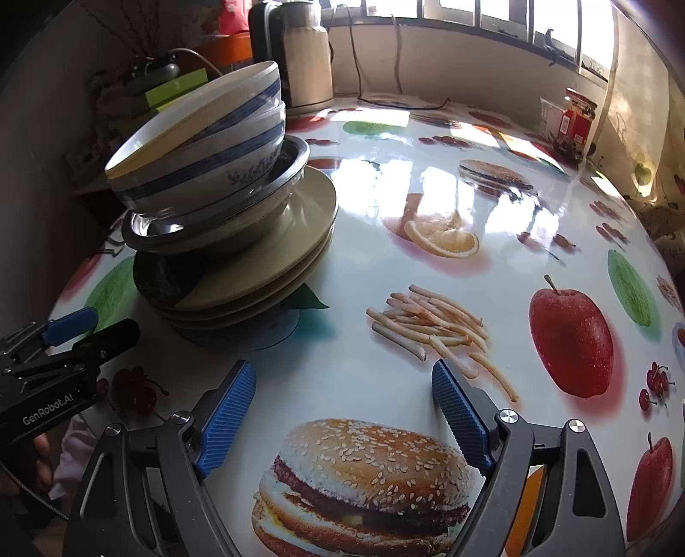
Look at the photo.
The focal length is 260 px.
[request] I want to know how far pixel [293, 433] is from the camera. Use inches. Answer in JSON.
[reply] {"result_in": 4}
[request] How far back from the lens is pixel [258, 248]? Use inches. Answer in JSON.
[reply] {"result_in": 5}
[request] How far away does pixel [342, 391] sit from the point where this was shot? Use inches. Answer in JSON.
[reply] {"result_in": 5}
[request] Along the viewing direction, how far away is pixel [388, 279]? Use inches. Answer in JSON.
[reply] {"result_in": 6}
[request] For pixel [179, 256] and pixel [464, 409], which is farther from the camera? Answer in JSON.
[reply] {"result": "pixel [179, 256]"}
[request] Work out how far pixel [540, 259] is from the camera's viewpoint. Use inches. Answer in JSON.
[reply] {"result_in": 6}
